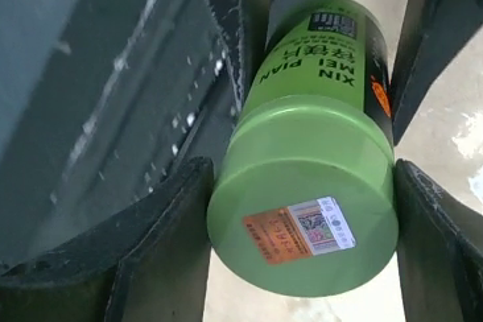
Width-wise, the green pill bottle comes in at 0.044 metres.
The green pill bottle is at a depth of 0.130 metres.
